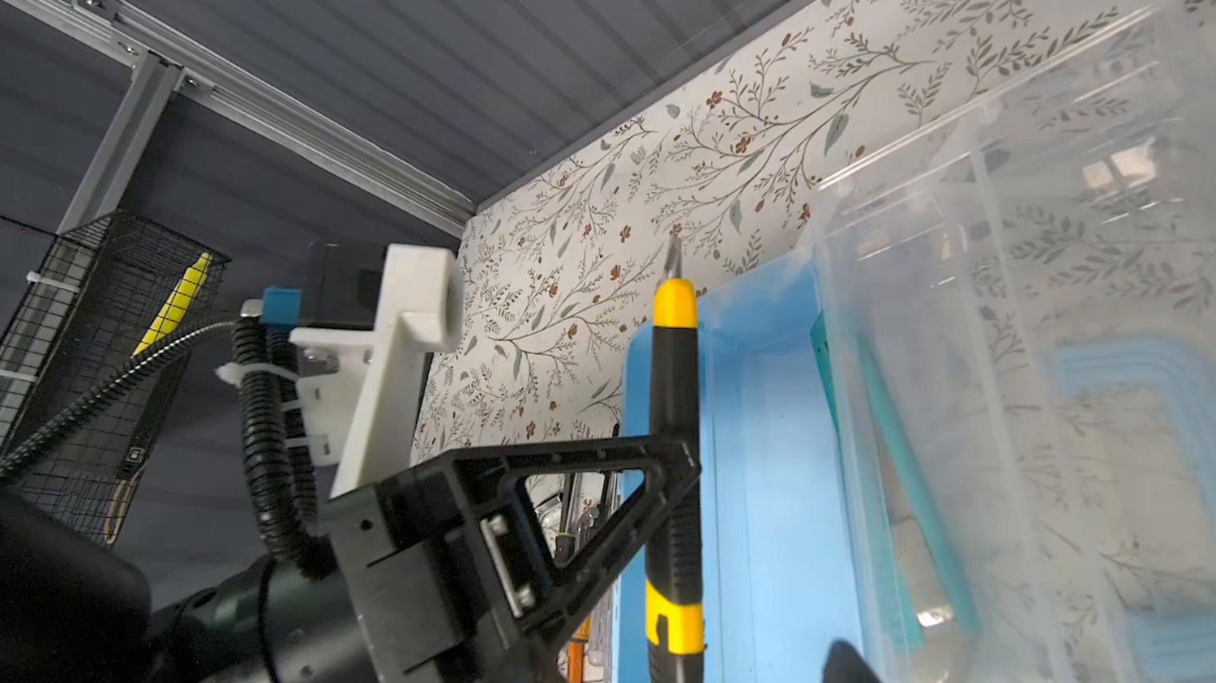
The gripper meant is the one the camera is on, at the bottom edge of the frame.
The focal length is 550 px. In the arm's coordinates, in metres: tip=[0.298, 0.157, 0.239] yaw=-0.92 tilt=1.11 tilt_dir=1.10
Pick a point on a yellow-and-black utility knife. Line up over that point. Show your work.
Yellow-and-black utility knife: at (674, 550)
Going straight down, the gripper lands at: (942, 662)
Error right in the image ~ -0.052 m
Error up in the image ~ 0.032 m
Image right, in the arm's axes = (cos(yaw), sin(yaw)) = (cos(-0.92), sin(-0.92)) = (0.606, -0.796)
Image up, in the arm's axes = (-sin(yaw), cos(yaw)) = (0.796, 0.606)
Move = error right * image right + error up * image up = -0.052 * (0.606, -0.796) + 0.032 * (0.796, 0.606) = (-0.006, 0.061) m
Target = tip + move = (0.298, 0.157) + (-0.006, 0.061) = (0.292, 0.218) m
Distance to move = sqrt((-0.006)**2 + 0.061**2) = 0.061 m
Lined up to begin with (within 0.02 m)? 0.061 >= 0.02, so no
